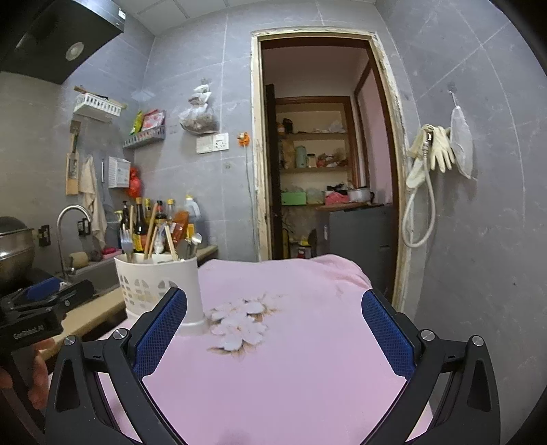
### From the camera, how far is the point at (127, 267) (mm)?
293 mm

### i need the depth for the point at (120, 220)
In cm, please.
89.9 cm

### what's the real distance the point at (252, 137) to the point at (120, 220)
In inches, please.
31.5 in

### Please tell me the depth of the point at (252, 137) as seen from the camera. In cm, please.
92.9 cm

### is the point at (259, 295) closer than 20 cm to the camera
Nope

